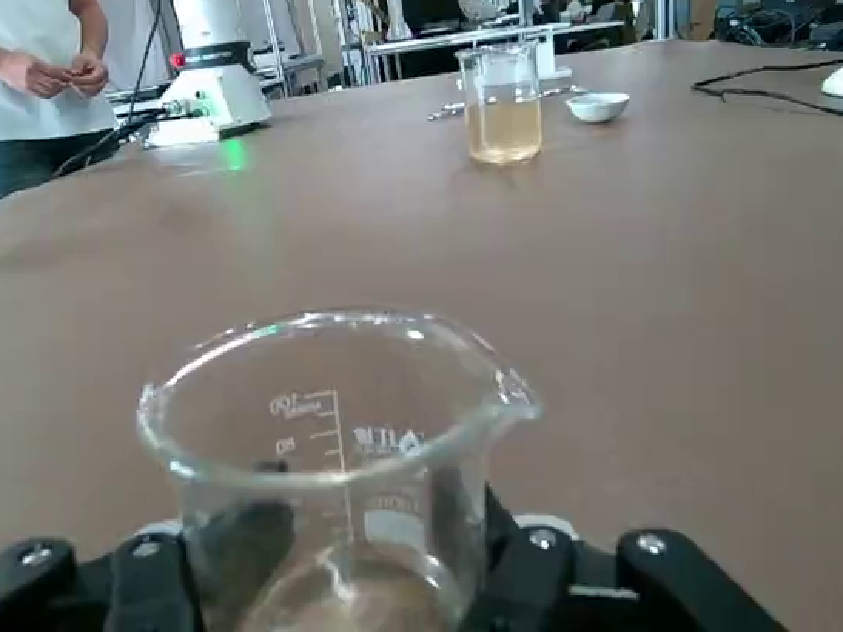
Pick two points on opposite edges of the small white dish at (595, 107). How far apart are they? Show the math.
Actual span ≈ 5.7 cm
Edge pixels: (570, 107), (624, 107)
Apparent span = 624 - 570 = 54 px
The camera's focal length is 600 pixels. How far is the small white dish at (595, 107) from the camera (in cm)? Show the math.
Depth = focal length * actual span / apparent span = 600 * 5.7 / 54 = 63.3 cm
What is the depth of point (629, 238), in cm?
33.4
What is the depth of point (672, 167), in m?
0.46
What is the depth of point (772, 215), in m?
0.34
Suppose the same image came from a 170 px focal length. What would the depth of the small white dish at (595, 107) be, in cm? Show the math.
Depth = focal length * actual span / apparent span = 170 * 5.7 / 54 = 17.9 cm
